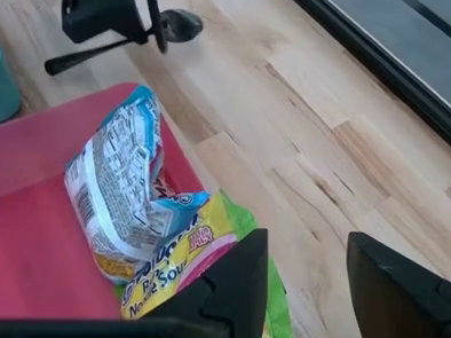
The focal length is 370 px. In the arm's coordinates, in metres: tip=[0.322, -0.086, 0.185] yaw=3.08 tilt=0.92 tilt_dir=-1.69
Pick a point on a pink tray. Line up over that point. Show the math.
Pink tray: at (1, 265)
Going straight down, the gripper lands at: (282, 315)
Offset right in the image ≈ -0.211 m
Offset up in the image ≈ 0.057 m
Image right, in the arm's axes = (cos(yaw), sin(yaw)) = (cos(3.08), sin(3.08)) = (-0.998, 0.062)
Image up, in the arm's axes = (-sin(yaw), cos(yaw)) = (-0.062, -0.998)
Move = offset right × image right + offset up × image up = -0.211 × (-0.998, 0.062) + 0.057 × (-0.062, -0.998) = (0.207, -0.070) m
Goal = tip + move = (0.322, -0.086) + (0.207, -0.070) = (0.529, -0.156) m
Distance to move = √(0.207² + (-0.070)²) = 0.219 m
Lined up to begin with (within 0.02 m)? 0.219 ≥ 0.02, so no
